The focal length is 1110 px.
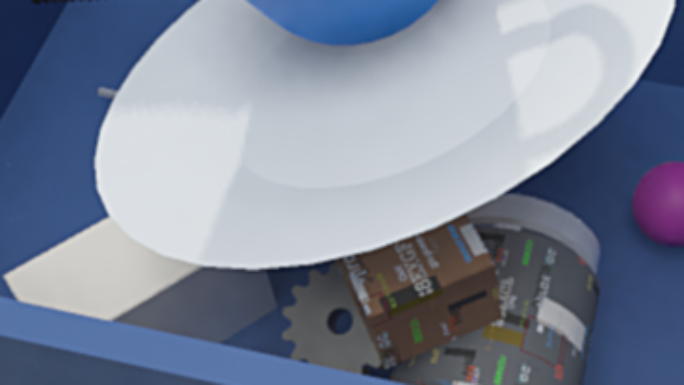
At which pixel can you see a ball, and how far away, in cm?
[675,205], 48.1 cm

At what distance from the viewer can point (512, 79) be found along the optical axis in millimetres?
357

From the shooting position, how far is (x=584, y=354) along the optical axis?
434mm

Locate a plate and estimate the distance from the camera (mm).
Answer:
(398,108), 370 mm

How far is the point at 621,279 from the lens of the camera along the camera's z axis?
504 millimetres

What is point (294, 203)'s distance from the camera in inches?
13.64

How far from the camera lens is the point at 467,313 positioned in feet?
1.310

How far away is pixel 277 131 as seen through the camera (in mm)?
389

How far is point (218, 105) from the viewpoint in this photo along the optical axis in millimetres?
413
